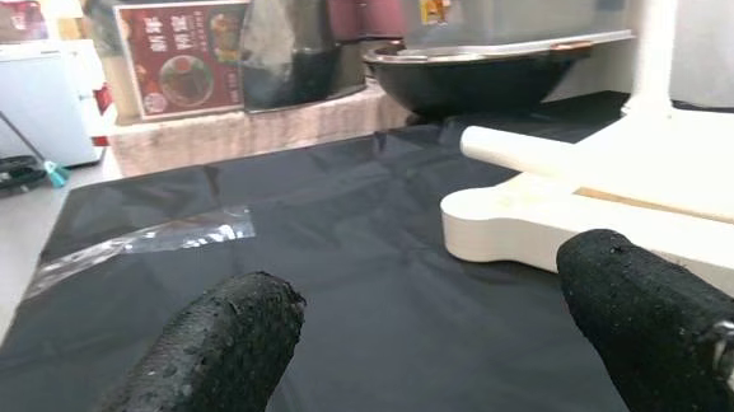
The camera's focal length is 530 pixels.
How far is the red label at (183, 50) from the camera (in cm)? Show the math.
Actual size ≈ 18.5 cm
Opposite edges: (181, 3), (186, 113)
Size in the image = √((186 - 181)² + (113 - 3)²) = 110 px
Depth = focal length · actual size / size in the image = 530 · 18.5 / 110 = 89.1 cm
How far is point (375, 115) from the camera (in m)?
1.06
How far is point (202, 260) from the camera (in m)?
0.39
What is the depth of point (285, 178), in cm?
56.3
